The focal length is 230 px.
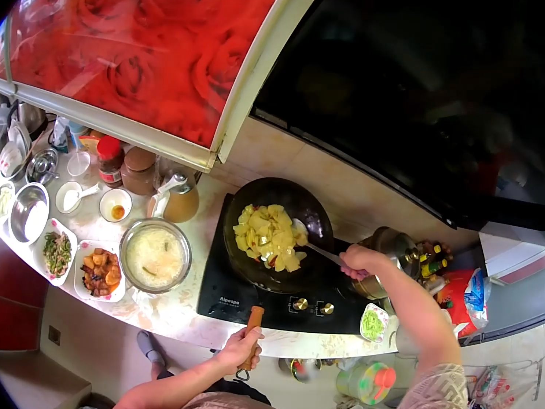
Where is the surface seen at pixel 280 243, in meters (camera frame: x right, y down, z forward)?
(0.022, 0.115, 0.655)

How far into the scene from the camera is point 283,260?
646 millimetres

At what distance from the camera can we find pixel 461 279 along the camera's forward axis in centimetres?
64.2

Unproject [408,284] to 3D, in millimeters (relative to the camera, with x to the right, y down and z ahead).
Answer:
(229, 139, 316)

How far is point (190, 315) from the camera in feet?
1.815

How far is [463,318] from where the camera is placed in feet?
1.795

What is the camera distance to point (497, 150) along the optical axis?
0.553 meters

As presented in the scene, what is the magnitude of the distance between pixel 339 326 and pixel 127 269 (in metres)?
0.799

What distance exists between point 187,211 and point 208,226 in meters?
0.084

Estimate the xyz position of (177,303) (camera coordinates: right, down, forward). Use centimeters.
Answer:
(-27.5, 27.6, 55.4)

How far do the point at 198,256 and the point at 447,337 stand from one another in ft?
2.093

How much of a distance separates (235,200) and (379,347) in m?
0.779

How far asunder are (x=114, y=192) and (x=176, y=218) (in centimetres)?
22.4

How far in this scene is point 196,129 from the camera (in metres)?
0.183

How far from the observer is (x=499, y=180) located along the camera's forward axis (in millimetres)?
577

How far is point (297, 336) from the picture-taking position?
0.628m

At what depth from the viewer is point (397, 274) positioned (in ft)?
1.136

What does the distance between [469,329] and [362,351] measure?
1.497 feet
